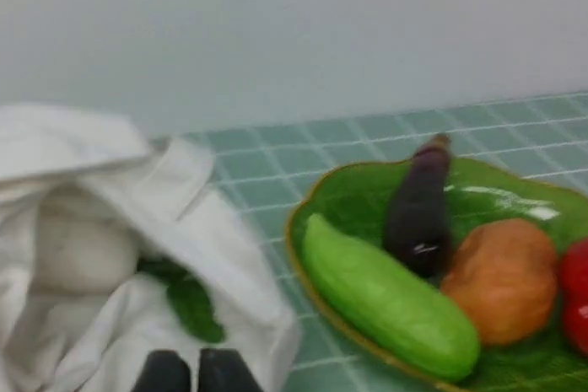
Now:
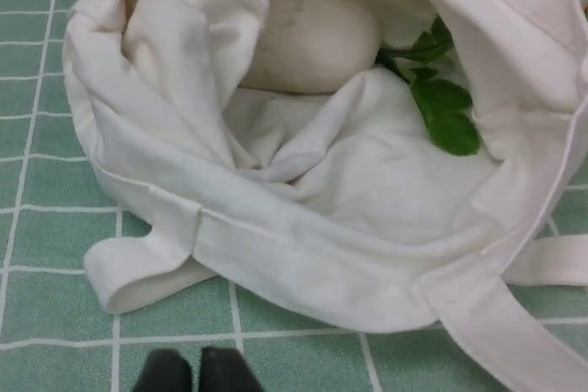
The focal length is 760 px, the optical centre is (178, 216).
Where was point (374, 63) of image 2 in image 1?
[136, 271]
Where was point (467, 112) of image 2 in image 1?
[211, 314]
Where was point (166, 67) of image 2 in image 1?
out of view
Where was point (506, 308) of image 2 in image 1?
out of view
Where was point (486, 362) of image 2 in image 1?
out of view
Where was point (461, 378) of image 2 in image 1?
out of view
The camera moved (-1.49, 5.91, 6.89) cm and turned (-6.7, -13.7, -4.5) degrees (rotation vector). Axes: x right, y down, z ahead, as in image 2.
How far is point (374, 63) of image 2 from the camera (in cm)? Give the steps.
Match in image 1: (136, 271)
Lens distortion: small
Without the rotation = (136, 271) rotated by (6.7, 13.7, 4.5) degrees = (319, 186)
Shift in y = 186 - 63 = 123 px
Pixels from centre = 186 - 216 = -30 px
Depth = (focal length * move down - pixels from centre * move ahead) / shift = (760 * 5.91 - (-30) * 6.89) / 123 = (4491.6 - (-206.7)) / 123 = 4698.3 / 123 = 38.2 cm
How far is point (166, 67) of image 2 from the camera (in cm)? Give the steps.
Match in image 1: out of view, so can't triangulate
Depth by eye ≈ 27.7 cm
